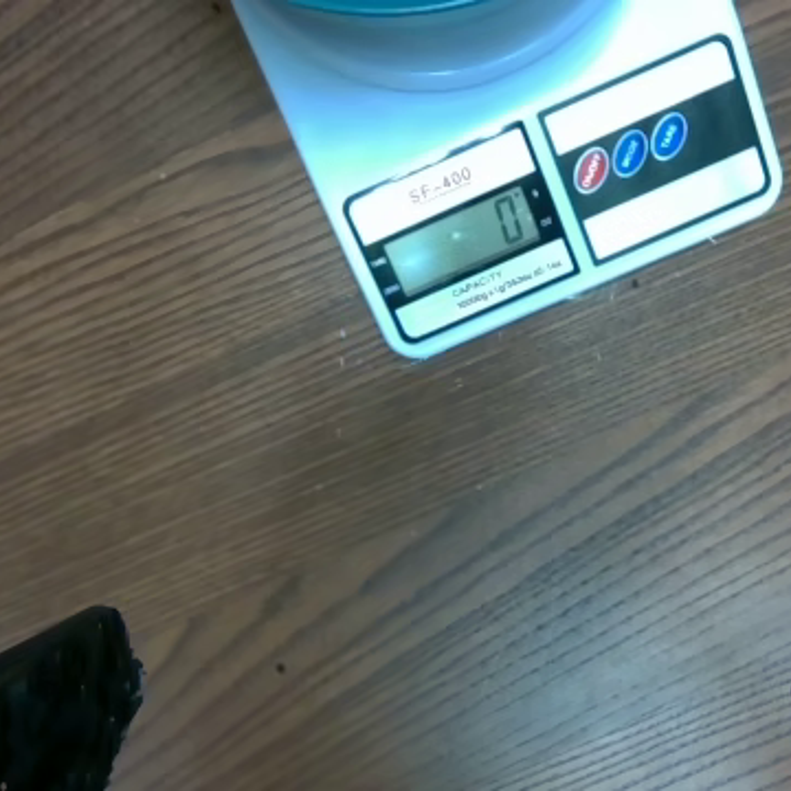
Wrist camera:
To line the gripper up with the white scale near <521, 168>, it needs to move 1.3 cm to the right.
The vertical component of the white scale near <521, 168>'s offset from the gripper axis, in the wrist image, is 3.5 cm up.
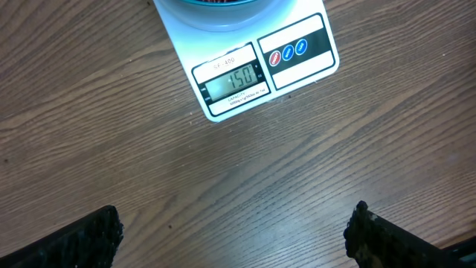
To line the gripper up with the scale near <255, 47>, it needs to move 1.7 cm to the right.
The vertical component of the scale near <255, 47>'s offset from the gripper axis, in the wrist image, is 4.4 cm up.
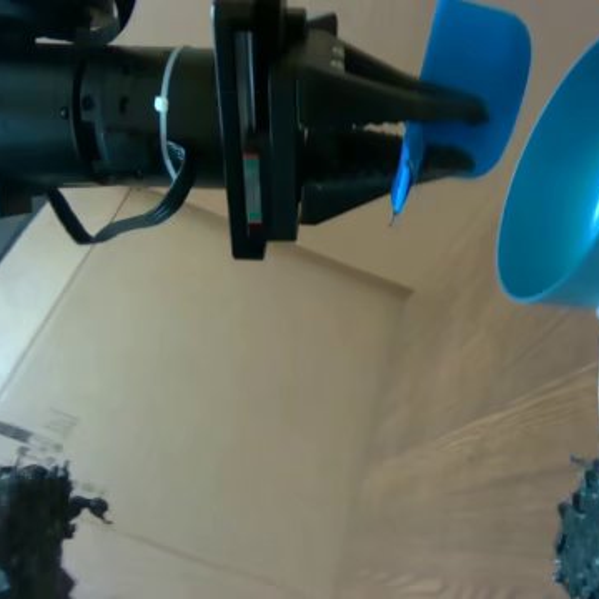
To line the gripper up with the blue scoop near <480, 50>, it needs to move 6.1 cm to the right.
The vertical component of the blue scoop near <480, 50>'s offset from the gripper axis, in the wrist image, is 7.2 cm up.
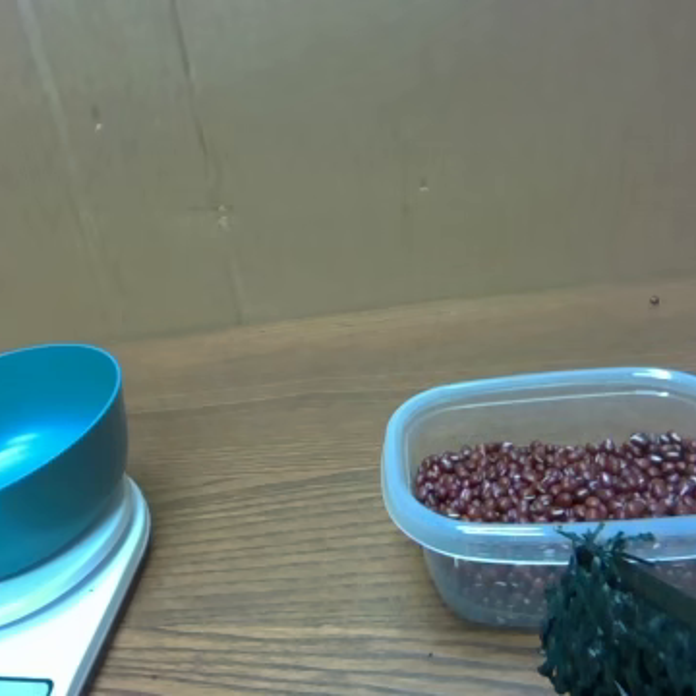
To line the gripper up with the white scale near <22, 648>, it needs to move 11.5 cm to the left.
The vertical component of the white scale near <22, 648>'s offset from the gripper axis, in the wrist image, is 18.6 cm down.
